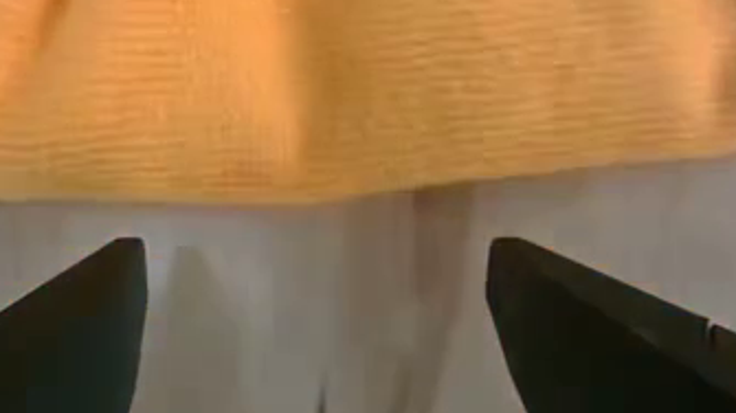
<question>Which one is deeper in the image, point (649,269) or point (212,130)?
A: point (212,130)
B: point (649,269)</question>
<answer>B</answer>
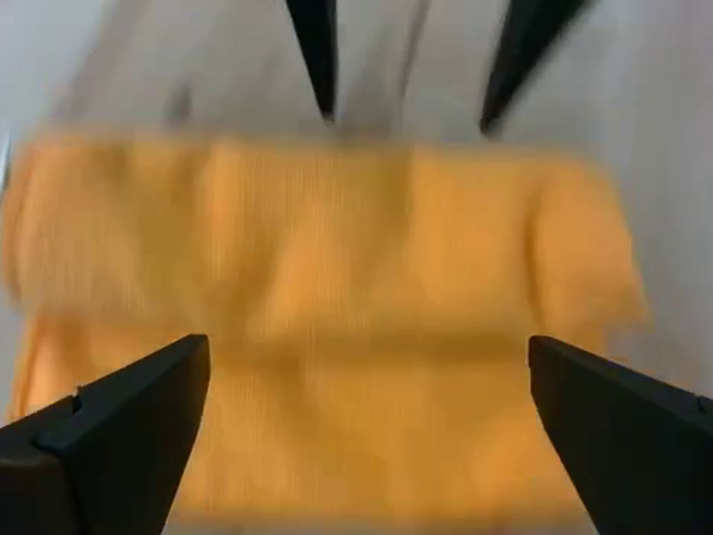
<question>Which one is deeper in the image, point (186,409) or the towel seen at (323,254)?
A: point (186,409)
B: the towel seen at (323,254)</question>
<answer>B</answer>
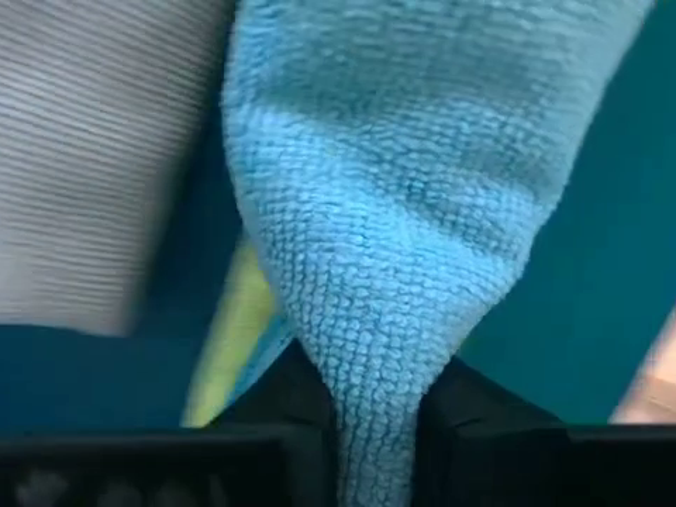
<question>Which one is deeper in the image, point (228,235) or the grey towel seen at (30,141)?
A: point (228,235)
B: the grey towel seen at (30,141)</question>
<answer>A</answer>
